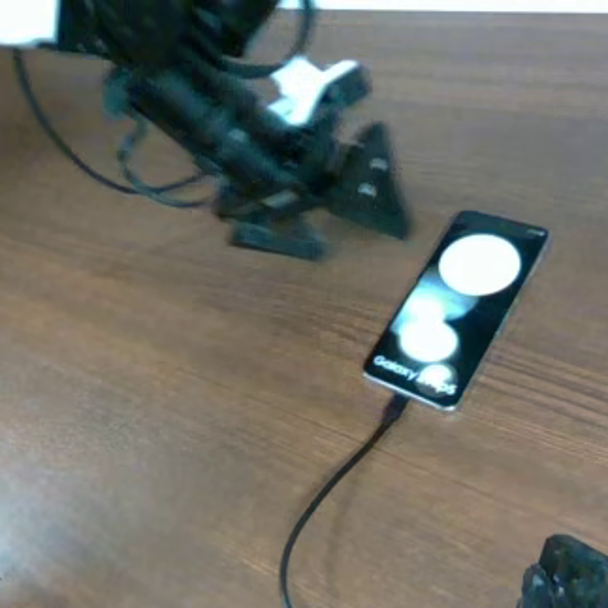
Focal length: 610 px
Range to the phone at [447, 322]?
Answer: ~439mm
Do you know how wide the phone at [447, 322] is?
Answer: ~70mm
